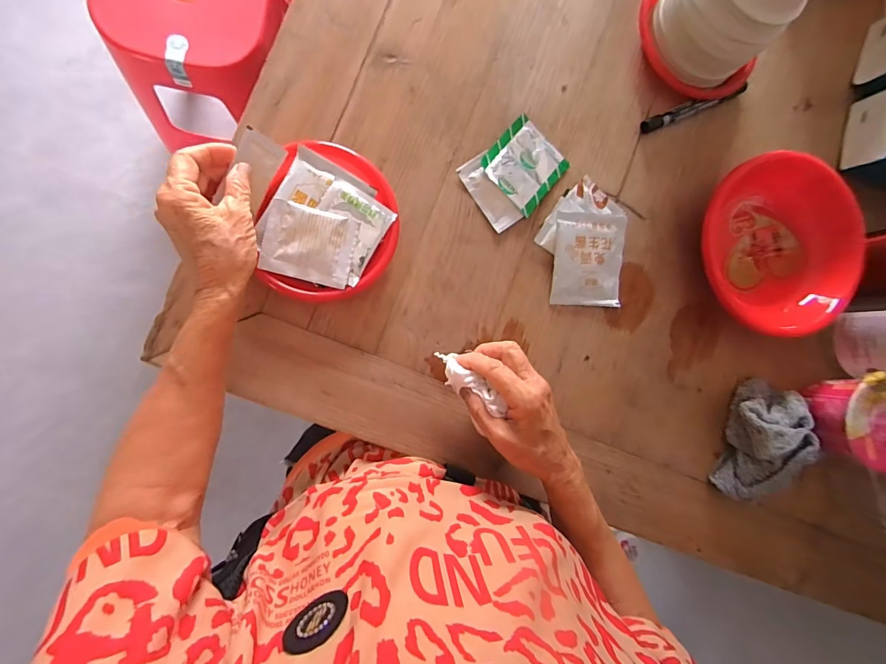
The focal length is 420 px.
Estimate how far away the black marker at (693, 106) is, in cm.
46.0
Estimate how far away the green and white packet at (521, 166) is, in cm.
43.4
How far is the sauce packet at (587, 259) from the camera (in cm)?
44.3
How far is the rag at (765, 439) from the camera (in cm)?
45.1
